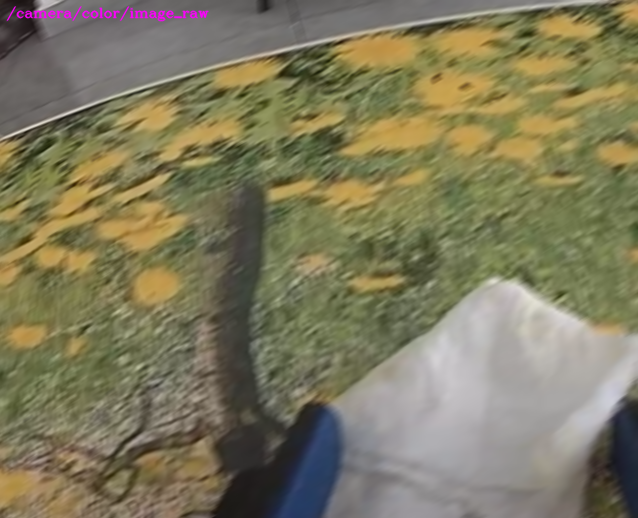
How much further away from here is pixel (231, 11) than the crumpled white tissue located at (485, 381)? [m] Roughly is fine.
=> 1.15
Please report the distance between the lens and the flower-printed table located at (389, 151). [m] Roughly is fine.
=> 0.19
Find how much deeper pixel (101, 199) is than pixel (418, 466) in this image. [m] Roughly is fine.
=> 0.09
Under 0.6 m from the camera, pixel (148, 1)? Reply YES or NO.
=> NO
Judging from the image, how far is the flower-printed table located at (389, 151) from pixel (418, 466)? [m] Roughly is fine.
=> 0.11
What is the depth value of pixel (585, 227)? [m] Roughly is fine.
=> 0.15
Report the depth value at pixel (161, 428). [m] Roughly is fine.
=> 0.14
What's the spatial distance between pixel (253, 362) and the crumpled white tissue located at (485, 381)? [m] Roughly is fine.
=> 0.06
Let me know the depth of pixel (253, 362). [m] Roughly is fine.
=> 0.15
